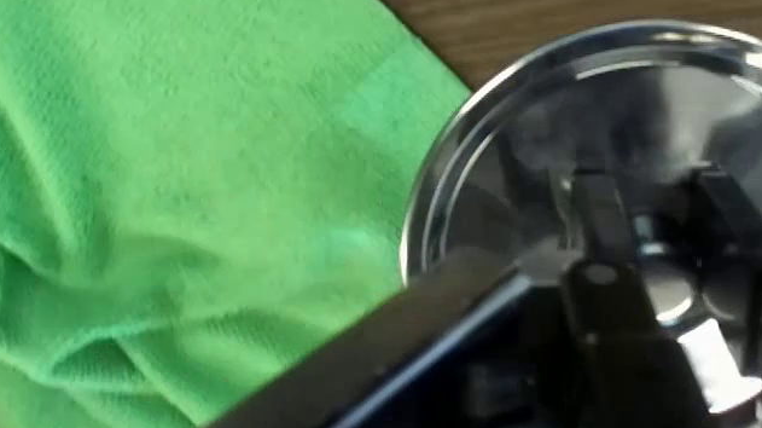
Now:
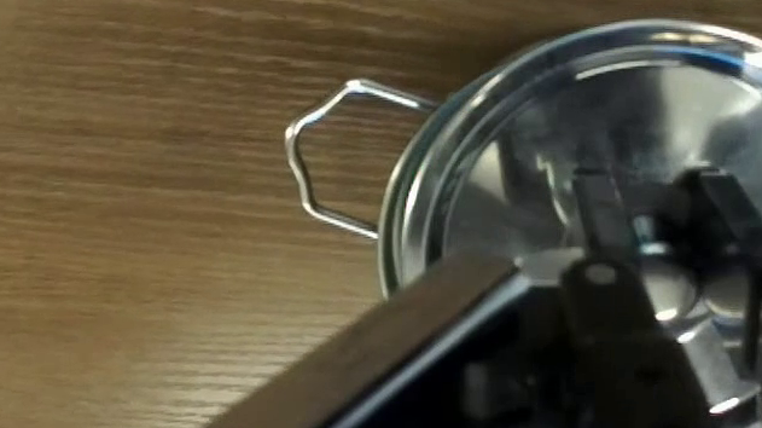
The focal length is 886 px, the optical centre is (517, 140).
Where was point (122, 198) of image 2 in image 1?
hidden
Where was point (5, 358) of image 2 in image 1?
hidden
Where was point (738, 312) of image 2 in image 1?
moved
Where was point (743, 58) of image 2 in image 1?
moved
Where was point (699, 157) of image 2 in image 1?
moved
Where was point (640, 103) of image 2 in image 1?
moved
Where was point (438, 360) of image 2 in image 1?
on the gripper
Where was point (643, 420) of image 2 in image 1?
on the gripper
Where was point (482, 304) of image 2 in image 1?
on the gripper
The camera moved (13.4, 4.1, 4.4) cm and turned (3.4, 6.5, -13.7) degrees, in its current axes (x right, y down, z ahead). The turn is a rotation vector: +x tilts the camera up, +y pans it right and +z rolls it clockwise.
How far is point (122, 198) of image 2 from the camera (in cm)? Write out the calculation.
Match in image 1: hidden, so can't triangulate
Estimated depth ≈ 22.8 cm
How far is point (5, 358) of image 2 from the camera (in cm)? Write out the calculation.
Match in image 1: hidden, so can't triangulate
Estimated depth ≈ 25.0 cm
